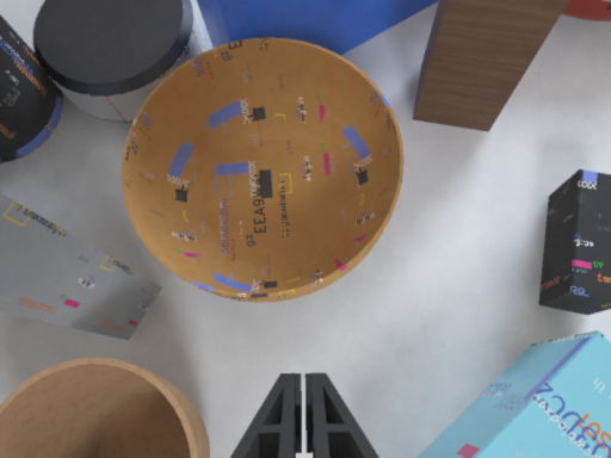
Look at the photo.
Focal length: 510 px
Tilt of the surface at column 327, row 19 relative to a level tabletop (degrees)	90
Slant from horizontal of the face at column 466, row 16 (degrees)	90
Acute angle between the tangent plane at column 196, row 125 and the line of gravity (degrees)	28
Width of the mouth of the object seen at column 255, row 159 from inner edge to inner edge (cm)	11
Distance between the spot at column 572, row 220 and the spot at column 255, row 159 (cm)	15
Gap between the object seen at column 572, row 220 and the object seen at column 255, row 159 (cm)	8
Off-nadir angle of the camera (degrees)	18
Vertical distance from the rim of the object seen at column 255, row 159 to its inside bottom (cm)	5
